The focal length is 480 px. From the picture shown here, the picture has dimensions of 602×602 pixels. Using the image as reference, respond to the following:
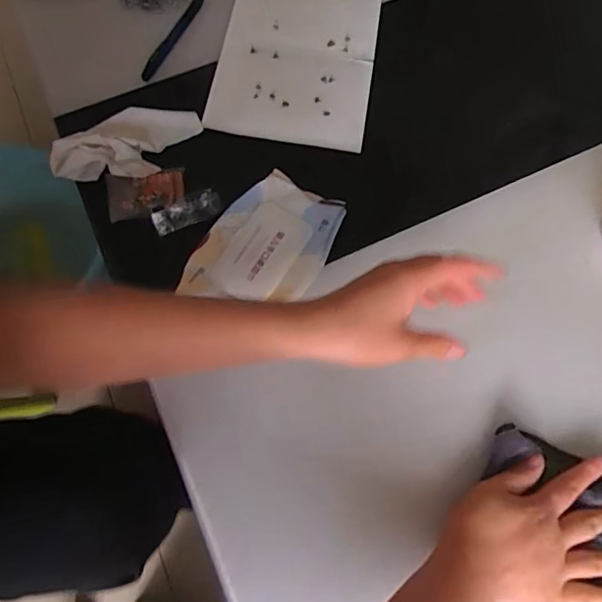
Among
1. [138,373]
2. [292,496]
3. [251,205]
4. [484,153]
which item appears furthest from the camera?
[484,153]

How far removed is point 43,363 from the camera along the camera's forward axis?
29.9 cm

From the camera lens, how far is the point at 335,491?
414mm

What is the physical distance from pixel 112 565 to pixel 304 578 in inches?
6.11

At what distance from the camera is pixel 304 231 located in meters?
0.446

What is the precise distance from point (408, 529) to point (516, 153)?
1.260 feet

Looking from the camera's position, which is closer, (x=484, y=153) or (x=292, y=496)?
(x=292, y=496)

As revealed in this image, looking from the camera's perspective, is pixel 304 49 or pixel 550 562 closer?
pixel 550 562

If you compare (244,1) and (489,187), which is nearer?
(489,187)

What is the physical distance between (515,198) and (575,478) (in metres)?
0.264

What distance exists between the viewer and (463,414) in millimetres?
410

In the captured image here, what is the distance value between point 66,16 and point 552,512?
0.759 metres

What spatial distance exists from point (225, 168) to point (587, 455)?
42.7 centimetres

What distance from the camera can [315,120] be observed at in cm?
51.1

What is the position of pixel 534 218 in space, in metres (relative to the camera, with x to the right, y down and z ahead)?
(0.234, -0.084, 0.482)

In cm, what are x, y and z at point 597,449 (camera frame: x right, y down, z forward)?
(24.8, 12.4, 41.1)

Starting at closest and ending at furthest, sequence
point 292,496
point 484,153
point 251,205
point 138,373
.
point 138,373 < point 292,496 < point 251,205 < point 484,153

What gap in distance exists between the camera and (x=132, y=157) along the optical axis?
0.489 meters

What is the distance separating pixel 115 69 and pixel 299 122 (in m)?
0.336

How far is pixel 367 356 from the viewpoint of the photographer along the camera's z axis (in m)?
0.312

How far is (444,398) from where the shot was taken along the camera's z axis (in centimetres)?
41.2

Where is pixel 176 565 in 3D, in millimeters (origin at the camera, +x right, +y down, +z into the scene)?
(-197, 416, 772)

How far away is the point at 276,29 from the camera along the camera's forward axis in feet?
1.800
